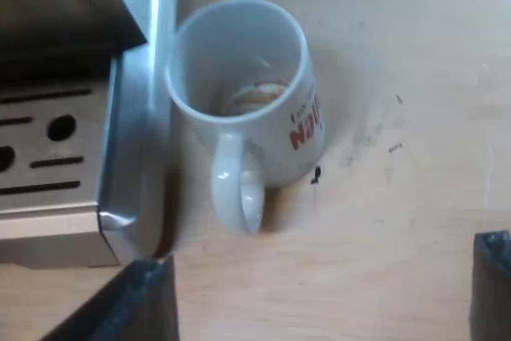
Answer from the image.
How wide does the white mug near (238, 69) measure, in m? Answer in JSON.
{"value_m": 0.074}

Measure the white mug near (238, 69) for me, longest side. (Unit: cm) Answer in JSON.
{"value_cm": 12.4}

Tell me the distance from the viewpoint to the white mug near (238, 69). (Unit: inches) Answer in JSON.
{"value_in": 15.8}

